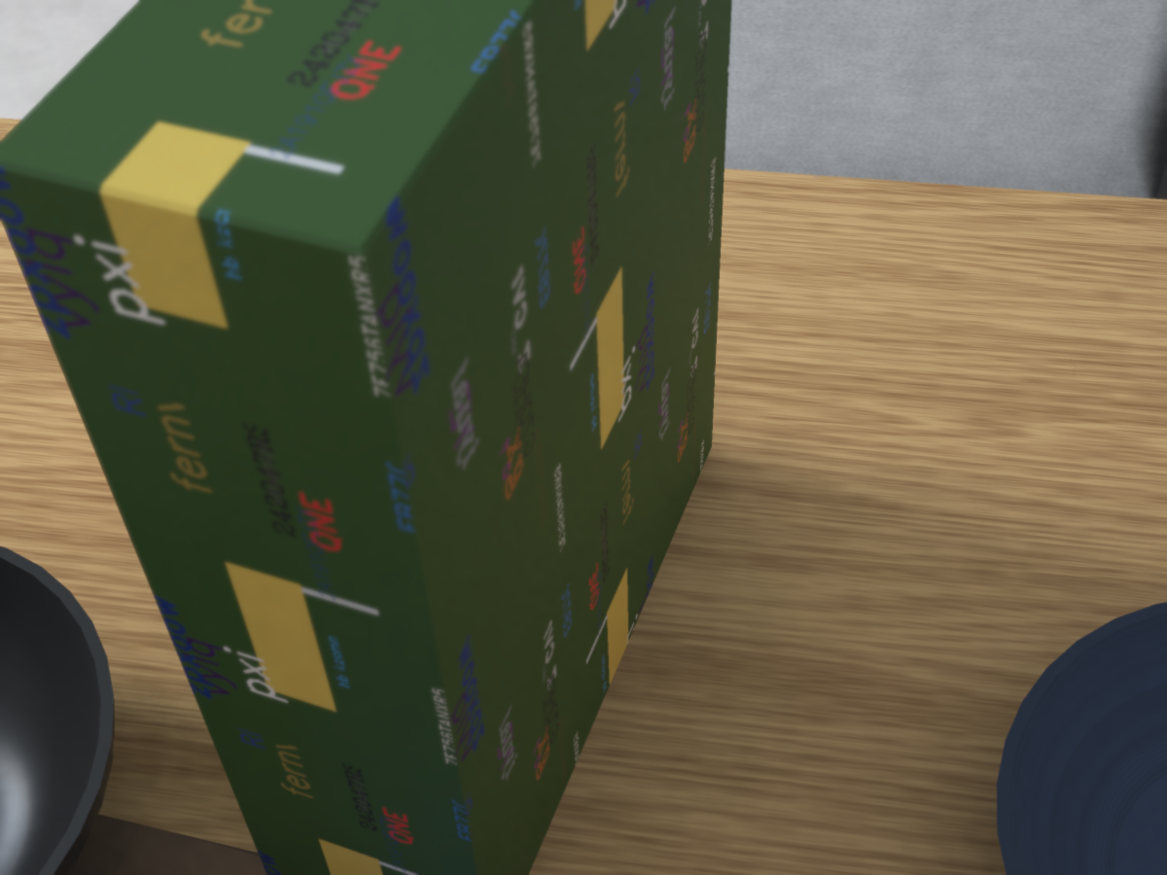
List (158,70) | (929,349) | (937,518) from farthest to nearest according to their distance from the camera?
(929,349)
(937,518)
(158,70)

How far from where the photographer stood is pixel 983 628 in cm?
42.2

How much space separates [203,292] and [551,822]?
0.211m

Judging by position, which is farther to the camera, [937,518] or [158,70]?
[937,518]

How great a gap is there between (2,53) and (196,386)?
2032mm

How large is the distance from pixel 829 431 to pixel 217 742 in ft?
0.714

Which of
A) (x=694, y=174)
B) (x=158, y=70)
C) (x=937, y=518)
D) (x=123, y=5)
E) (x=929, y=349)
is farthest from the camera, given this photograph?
(x=123, y=5)

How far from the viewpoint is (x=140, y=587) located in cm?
44.0

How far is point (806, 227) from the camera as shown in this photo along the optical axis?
533 mm

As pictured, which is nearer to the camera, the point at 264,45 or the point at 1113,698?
the point at 264,45

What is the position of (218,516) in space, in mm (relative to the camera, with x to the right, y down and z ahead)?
(-61, 13, 261)

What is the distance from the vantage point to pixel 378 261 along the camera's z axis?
0.671 ft

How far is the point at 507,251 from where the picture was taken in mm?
251

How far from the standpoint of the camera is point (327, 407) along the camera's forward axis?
0.745 ft

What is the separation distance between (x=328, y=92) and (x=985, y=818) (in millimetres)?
256

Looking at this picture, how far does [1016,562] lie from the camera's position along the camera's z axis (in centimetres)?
43.7

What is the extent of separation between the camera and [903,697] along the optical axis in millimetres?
409

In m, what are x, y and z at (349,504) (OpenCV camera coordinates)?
(-0.037, 0.010, 0.244)

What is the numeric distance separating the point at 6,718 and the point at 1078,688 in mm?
272

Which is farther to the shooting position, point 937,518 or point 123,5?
point 123,5

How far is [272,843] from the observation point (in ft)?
1.185

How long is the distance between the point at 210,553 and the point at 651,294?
0.403 ft

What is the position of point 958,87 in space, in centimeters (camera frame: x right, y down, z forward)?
(40.8, -38.1, 169.6)
